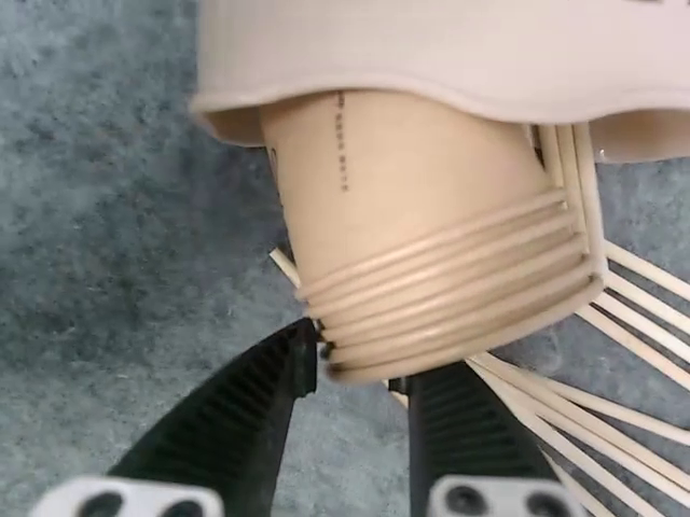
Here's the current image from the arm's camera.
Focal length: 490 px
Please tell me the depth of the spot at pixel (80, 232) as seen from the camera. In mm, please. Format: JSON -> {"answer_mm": 176}
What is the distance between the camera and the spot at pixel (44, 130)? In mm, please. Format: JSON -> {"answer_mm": 172}
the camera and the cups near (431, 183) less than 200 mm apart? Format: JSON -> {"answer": true}
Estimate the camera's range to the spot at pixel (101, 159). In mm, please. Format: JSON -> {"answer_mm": 175}
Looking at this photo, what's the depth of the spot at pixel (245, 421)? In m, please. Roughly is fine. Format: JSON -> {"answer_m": 0.09}
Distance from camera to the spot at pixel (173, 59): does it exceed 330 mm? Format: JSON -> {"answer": false}
